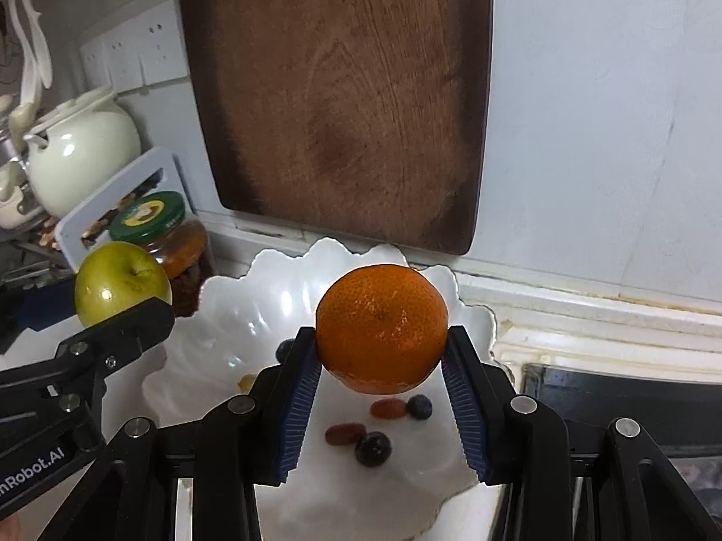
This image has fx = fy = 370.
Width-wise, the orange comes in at 4.1 cm.
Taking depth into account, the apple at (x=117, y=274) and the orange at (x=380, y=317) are 10.8 cm apart.
